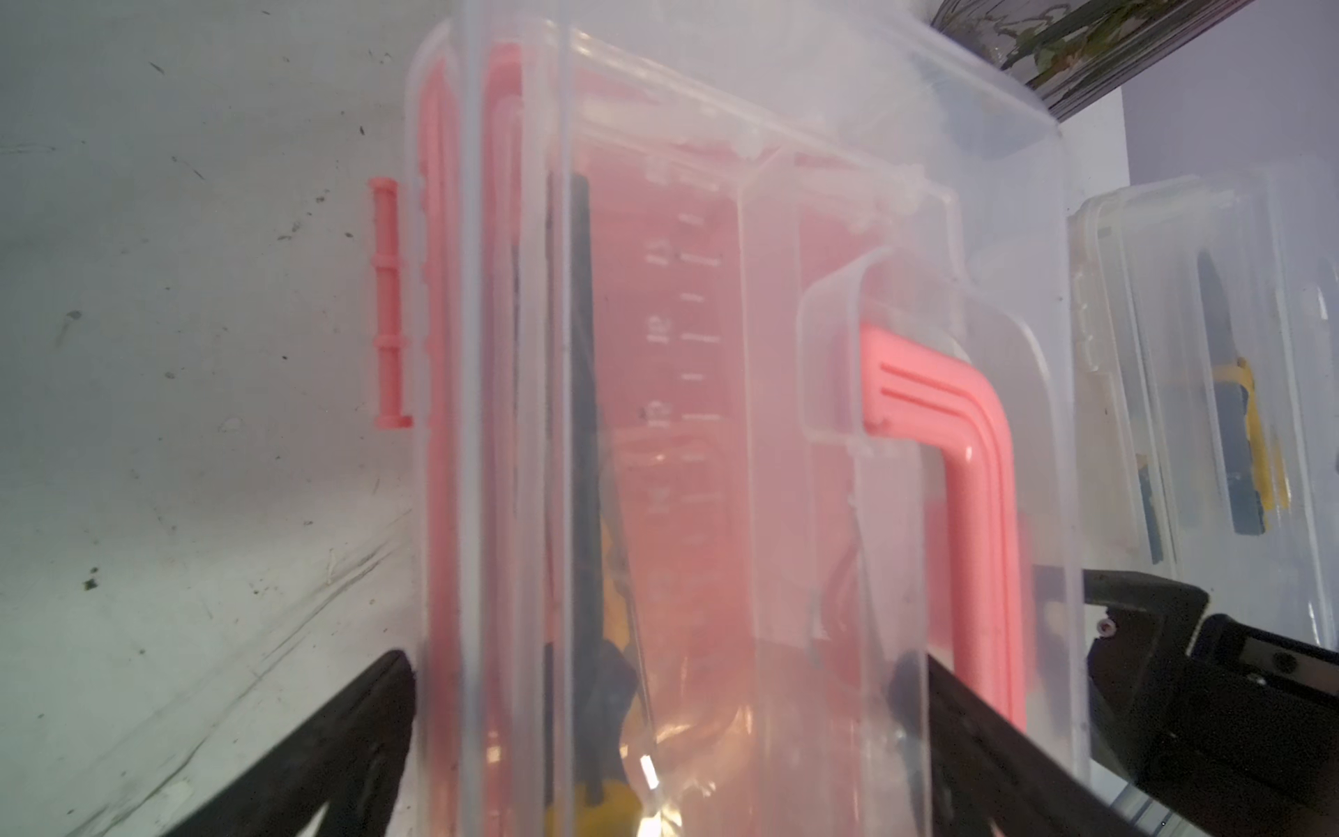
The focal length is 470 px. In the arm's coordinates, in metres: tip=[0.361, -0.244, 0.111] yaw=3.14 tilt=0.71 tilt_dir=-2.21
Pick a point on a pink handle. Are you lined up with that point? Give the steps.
Pink handle: at (932, 402)
Going straight down, the gripper lands at: (549, 574)
Error right in the picture ~ 0.040 m
Error up in the picture ~ 0.051 m
Picture right, in the arm's axes = (cos(yaw), sin(yaw)) = (cos(3.14), sin(3.14)) = (-1.000, 0.002)
Picture up, in the arm's axes = (-sin(yaw), cos(yaw)) = (-0.002, -1.000)
Move = error right * picture right + error up * picture up = 0.040 * (-1.000, 0.002) + 0.051 * (-0.002, -1.000) = (-0.040, -0.051) m
Target = tip + move = (0.361, -0.244) + (-0.040, -0.051) = (0.321, -0.295) m
Distance to move = sqrt((-0.040)**2 + (-0.051)**2) = 0.065 m
Lined up (within 0.02 m)? 0.065 >= 0.02, so no
